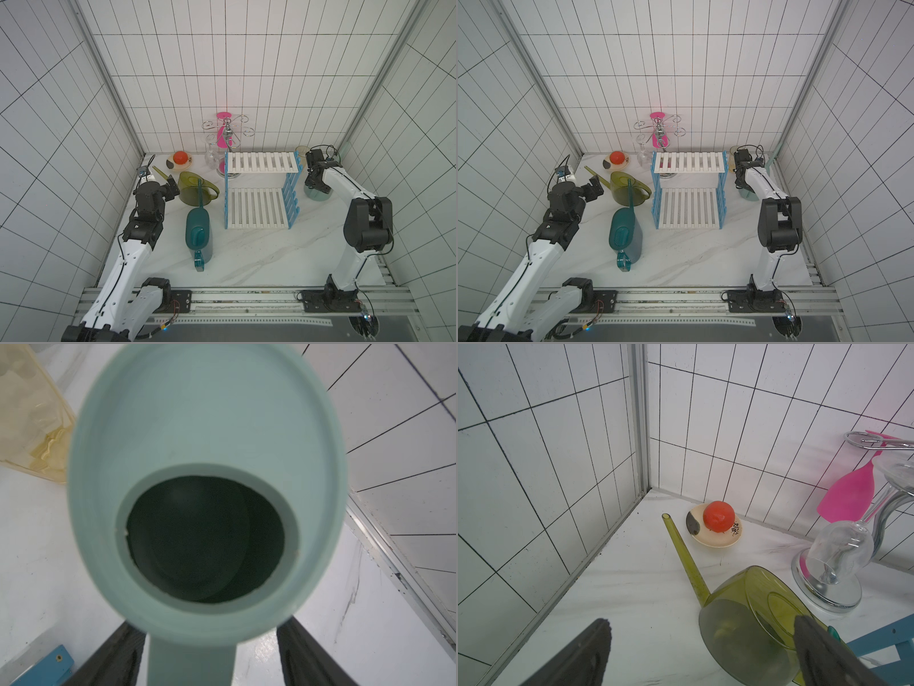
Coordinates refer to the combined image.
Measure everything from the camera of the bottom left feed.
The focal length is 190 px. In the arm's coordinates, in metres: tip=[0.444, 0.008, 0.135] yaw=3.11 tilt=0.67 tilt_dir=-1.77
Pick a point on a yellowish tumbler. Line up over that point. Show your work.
Yellowish tumbler: at (4, 409)
Spot straight below the gripper: (199, 586)
Gap right in the picture ~ -0.120 m
Gap up in the picture ~ 0.105 m
Picture right, in the arm's axes = (cos(yaw), sin(yaw)) = (cos(3.11), sin(3.11)) = (-1.000, 0.032)
Picture up, in the arm's axes = (-sin(yaw), cos(yaw)) = (-0.032, -1.000)
Move = gap right * picture right + gap up * picture up = -0.120 * (-1.000, 0.032) + 0.105 * (-0.032, -1.000) = (0.117, -0.109) m
Goal = tip + move = (0.444, 0.008) + (0.117, -0.109) = (0.561, -0.101) m
Distance to move = sqrt(0.117**2 + (-0.109)**2) = 0.160 m
Lined up already (within 0.02 m)? 0.160 >= 0.02, so no
